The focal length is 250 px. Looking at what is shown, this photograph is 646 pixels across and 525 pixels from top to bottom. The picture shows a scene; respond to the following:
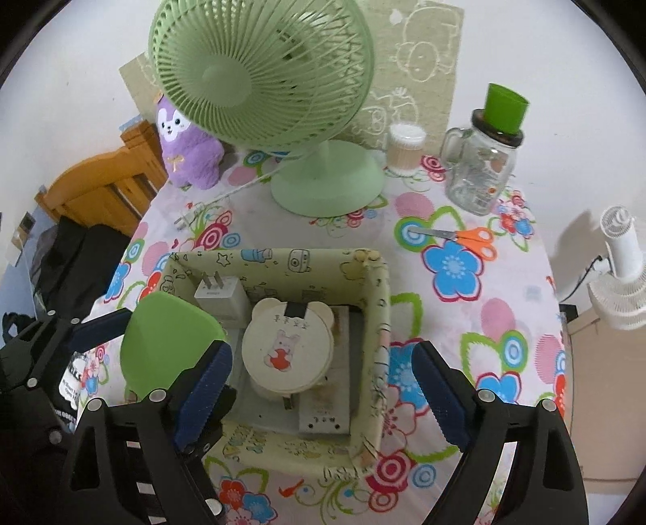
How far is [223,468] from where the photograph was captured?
190mm

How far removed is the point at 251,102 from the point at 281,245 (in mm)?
187

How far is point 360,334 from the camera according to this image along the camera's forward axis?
232 millimetres

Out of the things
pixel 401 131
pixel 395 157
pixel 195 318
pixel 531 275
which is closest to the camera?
pixel 195 318

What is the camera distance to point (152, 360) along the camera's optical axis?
0.392 feet

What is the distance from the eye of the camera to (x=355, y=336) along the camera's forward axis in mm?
230

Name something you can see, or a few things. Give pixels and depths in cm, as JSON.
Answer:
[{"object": "charger", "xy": [219, 299], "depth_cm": 19.6}]

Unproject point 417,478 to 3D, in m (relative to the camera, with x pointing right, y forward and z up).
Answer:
(0.094, 0.169, -0.197)

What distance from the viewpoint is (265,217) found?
341 millimetres

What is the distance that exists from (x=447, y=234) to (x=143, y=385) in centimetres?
35.3

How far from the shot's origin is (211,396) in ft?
0.284

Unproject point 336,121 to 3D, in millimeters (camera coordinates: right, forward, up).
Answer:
(14, 186, 134)

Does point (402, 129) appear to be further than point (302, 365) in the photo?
Yes

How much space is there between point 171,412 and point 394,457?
0.703 feet

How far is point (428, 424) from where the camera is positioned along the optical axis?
0.195 metres

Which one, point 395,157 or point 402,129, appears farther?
point 395,157

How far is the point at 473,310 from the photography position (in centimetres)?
24.3

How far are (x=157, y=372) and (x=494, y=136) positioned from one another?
371 millimetres
